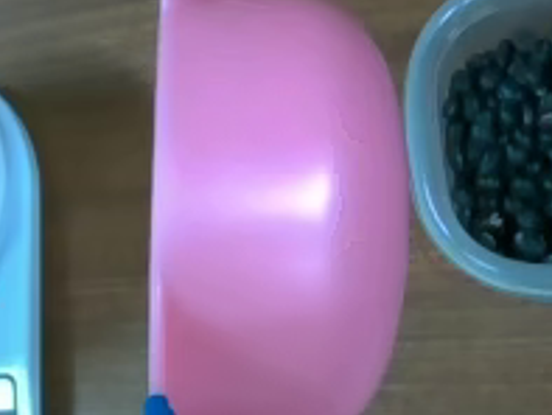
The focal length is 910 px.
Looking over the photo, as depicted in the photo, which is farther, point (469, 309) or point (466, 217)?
point (469, 309)

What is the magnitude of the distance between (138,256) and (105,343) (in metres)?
0.042

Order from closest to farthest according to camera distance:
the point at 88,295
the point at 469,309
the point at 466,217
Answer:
the point at 466,217
the point at 469,309
the point at 88,295

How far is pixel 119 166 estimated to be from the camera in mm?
426

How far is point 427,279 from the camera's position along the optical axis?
1.259 ft

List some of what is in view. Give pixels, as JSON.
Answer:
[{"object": "pink scoop", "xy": [270, 214]}]

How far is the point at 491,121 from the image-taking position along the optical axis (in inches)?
13.37

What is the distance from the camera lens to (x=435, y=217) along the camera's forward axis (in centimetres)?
31.4

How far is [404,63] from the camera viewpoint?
411 mm

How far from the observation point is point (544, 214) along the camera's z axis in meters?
0.333

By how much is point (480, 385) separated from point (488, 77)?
0.395 ft

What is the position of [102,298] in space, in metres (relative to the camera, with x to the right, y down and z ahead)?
(-0.080, 0.042, 0.410)

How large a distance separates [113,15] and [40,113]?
6.1 cm

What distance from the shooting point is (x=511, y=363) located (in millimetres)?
368

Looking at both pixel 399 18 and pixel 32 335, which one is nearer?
pixel 32 335

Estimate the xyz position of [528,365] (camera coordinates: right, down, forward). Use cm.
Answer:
(9.8, 6.2, 36.7)

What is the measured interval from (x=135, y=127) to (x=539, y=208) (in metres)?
0.190

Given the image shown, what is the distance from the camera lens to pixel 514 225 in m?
0.332
